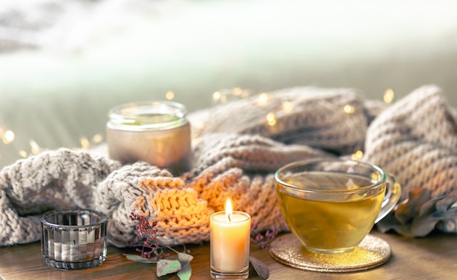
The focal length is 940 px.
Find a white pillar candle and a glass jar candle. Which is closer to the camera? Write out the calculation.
White pillar candle: at (230, 241), depth ~ 84.0 cm
Glass jar candle: at (150, 135), depth ~ 92.8 cm
Comparison: 84.0 < 92.8
Closer: white pillar candle
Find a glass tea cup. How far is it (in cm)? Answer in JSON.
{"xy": [334, 201], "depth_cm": 86.9}
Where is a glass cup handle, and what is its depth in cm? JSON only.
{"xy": [390, 197], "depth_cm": 93.6}
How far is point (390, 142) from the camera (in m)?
1.002
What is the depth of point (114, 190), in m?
0.872
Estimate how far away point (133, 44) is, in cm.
119.9
